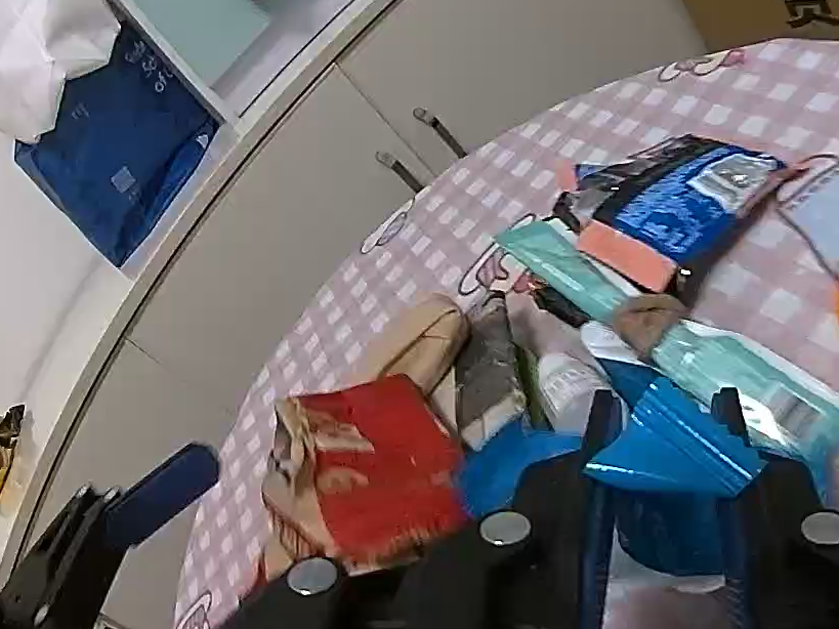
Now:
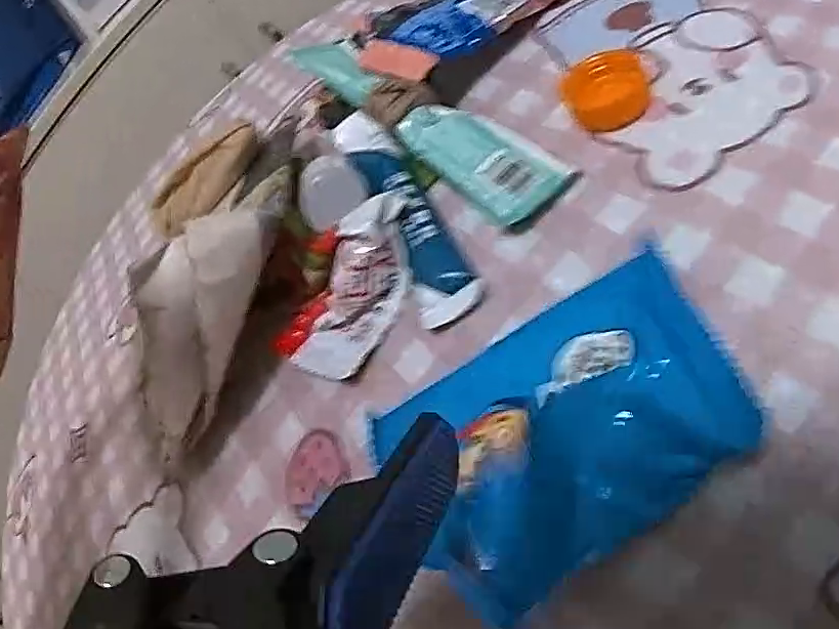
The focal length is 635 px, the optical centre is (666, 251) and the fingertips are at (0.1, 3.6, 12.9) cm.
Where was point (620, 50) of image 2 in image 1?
out of view
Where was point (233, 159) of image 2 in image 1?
[442, 348]
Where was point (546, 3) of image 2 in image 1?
[786, 176]
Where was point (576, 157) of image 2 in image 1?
out of view
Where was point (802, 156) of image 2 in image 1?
out of view
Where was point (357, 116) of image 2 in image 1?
[596, 326]
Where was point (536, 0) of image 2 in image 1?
[775, 175]
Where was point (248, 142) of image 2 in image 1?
[457, 330]
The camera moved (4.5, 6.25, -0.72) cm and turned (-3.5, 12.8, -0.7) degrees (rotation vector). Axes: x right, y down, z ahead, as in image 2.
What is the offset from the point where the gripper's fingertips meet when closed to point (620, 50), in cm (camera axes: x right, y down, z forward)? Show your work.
Match in image 1: out of view, so can't triangulate
Depth ≈ 21.3 cm
Right of the camera ≈ -1.6 cm
Down from the camera ≈ -7.0 cm
Offset = (right, down, depth) - fingertips = (-1.6, -7.0, 21.3) - (0.1, 3.6, 12.9) = (-1.7, -10.6, 8.4) cm
Would closing now pinch that exact spot? no
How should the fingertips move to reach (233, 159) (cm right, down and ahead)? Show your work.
Match in image 1: (442, 348)
Lens distortion: too large to triangulate
Depth ≈ 21.8 cm
Right of the camera ≈ -18.1 cm
Down from the camera ≈ -3.8 cm
Offset = (right, down, depth) - fingertips = (-18.1, -3.8, 21.8) - (0.1, 3.6, 12.9) = (-18.2, -7.4, 8.9) cm
Would closing now pinch that exact spot? no
